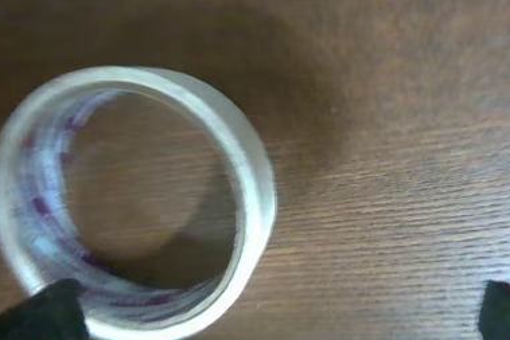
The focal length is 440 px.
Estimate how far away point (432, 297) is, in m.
0.15
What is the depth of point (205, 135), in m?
0.16
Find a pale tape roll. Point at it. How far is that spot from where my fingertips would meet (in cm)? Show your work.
Where the fingertips would meet: at (284, 302), depth ≈ 9.5 cm
Pale tape roll: at (141, 316), depth ≈ 15.2 cm
Forward = object depth − fingertip depth = 15.2 − 9.5 = 5.7 cm
Right of the fingertips ≈ -5.0 cm
Down from the fingertips ≈ 2.6 cm
Straight-line distance = √(forward² + right² + down²) = √(5.7² + (-5.0)² + 2.6²) = 8.0 cm
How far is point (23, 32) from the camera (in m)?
0.16
